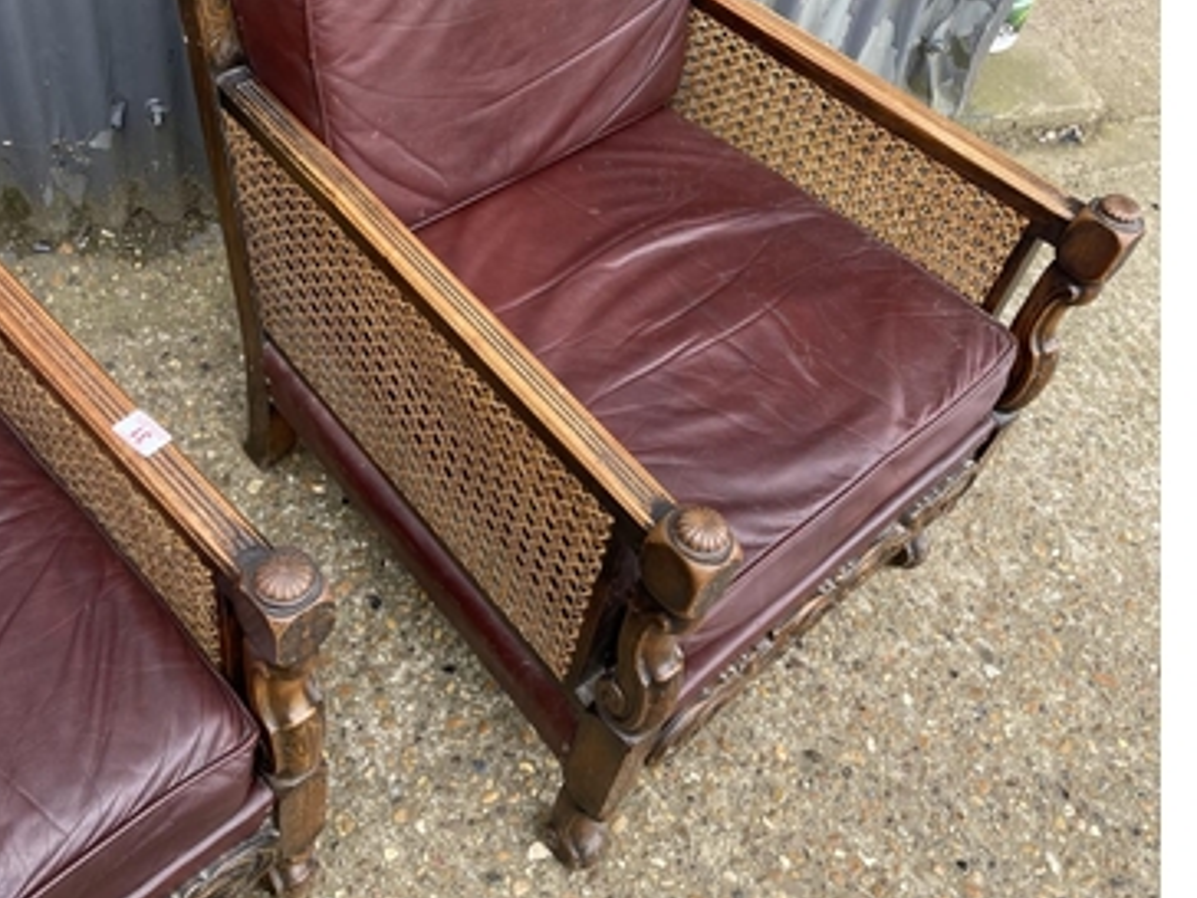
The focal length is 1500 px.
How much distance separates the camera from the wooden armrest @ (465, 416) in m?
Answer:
~1.34 m.
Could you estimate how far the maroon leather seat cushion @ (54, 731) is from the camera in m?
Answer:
~1.13 m.
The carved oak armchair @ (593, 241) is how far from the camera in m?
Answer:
~1.58 m.
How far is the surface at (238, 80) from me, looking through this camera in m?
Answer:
~1.42 m.
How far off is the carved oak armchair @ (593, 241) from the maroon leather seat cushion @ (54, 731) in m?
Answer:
~0.73 m.
